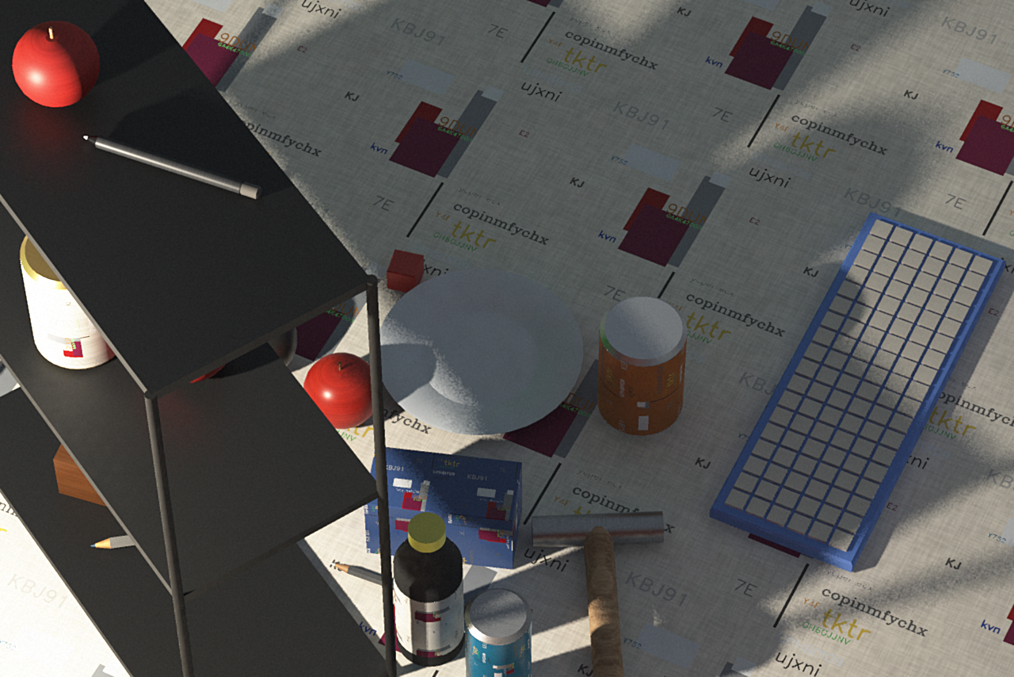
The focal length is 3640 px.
Q: How far away does the hammer at column 600, row 569 sit from the point where this was shot, in m? Leave out the unit.
A: 3.02
Q: Not the pixel distance, the real one: how far is the plate at column 480, row 351 from the spot at column 413, row 633, in m? Leave out the unit.
A: 0.32
Q: what is distance of the box at column 455, row 496 to the camera
Give it in m. Leave out the unit.
A: 3.01
Q: Let me know the depth of the plate at column 480, row 351. Give it in m. Leave out the unit.
A: 3.18
Q: At what distance from the camera does the bottle at column 428, row 593 appear, in m? Leave out the unit.
A: 2.90
Q: Need depth of the spot at column 230, row 286 from the camera. Give it in m. Leave out the unit.
A: 2.56
Q: Estimate the camera's range to the spot at column 906, row 525. Give it in m. Leave out the unit.
A: 3.08
